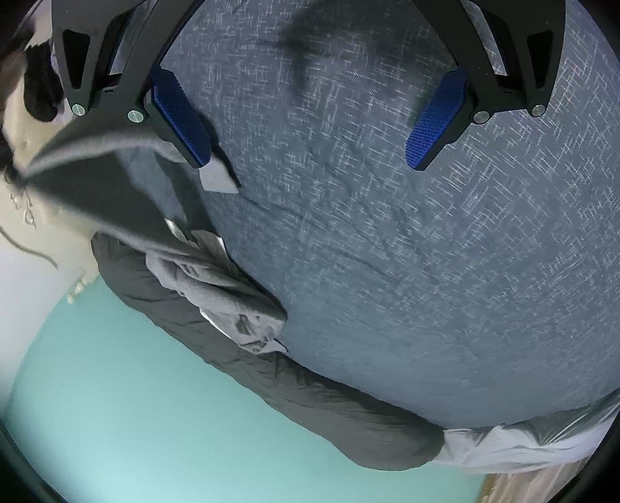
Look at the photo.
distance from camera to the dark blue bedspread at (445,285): 0.232 meters
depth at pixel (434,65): 0.114 meters
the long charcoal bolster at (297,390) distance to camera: 0.651 meters
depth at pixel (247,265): 0.451 meters
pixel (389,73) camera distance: 0.135 meters
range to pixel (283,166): 0.245 meters
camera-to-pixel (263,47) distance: 0.163 meters
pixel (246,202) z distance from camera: 0.322 meters
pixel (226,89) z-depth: 0.211 meters
